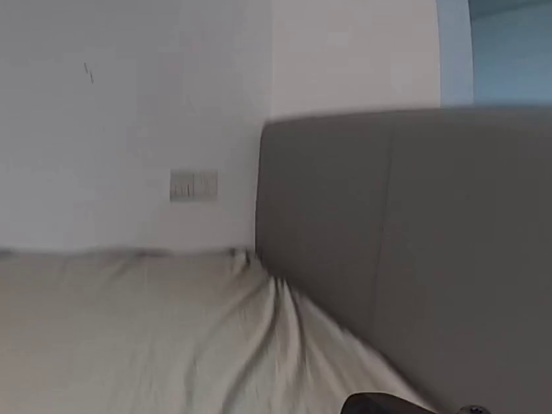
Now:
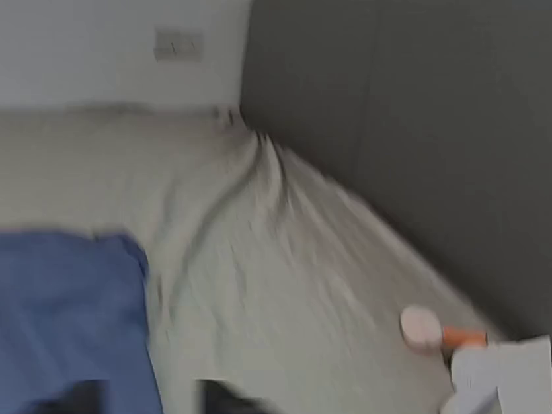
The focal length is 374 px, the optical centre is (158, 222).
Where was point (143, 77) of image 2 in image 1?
[160, 221]
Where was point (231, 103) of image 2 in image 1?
[246, 243]
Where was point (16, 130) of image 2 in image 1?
[38, 283]
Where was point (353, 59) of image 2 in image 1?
[365, 212]
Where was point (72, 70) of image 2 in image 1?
[91, 215]
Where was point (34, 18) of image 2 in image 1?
[53, 163]
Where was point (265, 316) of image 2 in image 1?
out of view
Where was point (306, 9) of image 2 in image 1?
[316, 155]
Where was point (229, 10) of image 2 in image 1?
[241, 150]
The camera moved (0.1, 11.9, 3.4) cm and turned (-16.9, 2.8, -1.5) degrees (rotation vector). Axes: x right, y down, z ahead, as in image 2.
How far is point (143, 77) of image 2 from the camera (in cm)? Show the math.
Same point in image 1: (160, 221)
Lens distortion: too large to triangulate
Depth by eye ≈ 129.6 cm
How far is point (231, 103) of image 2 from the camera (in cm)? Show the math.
Same point in image 1: (246, 243)
Lens distortion: too large to triangulate
Depth by eye ≈ 138.7 cm
